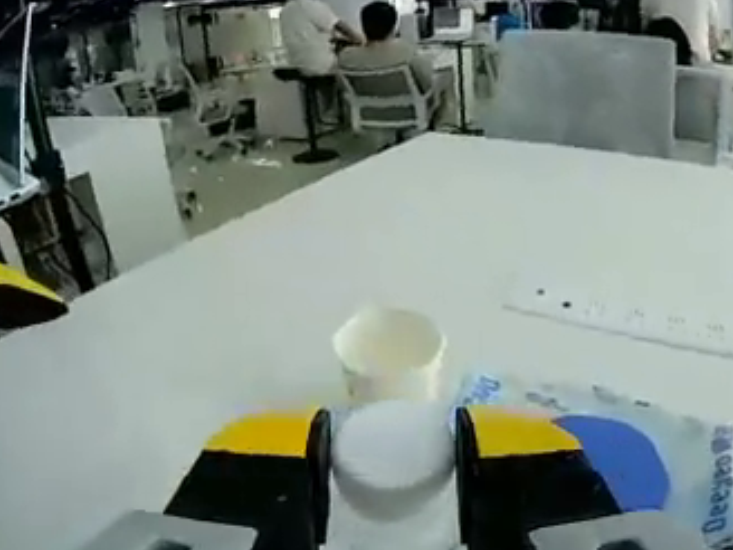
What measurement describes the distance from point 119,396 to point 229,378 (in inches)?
4.28

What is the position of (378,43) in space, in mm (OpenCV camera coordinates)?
(72, -1432, 2699)

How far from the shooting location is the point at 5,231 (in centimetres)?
140.9

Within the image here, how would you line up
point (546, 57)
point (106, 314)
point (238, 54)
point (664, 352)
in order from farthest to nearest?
1. point (238, 54)
2. point (546, 57)
3. point (106, 314)
4. point (664, 352)

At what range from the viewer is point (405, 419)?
4.54 inches

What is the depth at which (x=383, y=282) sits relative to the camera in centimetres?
54.0

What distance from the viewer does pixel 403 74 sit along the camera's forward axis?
2.697 m

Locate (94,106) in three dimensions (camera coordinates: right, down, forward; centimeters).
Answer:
(-204.6, -117.3, 294.7)

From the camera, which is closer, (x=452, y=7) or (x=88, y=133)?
(x=88, y=133)

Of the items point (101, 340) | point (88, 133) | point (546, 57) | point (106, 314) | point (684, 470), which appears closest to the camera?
point (684, 470)

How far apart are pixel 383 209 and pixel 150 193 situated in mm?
1665

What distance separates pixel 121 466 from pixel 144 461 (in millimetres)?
20

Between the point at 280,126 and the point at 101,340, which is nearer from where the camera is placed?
the point at 101,340

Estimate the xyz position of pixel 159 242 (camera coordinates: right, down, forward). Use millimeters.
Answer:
(-993, -129, 2126)

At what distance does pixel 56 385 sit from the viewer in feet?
1.305

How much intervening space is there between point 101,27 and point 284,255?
6164 millimetres

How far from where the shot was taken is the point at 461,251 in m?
0.589

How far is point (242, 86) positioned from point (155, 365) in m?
4.987

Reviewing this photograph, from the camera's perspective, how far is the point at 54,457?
0.318 m

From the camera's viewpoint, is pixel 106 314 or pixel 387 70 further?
pixel 387 70

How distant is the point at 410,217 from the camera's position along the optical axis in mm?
696

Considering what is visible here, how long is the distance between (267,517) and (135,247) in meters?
2.227

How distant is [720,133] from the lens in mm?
1327
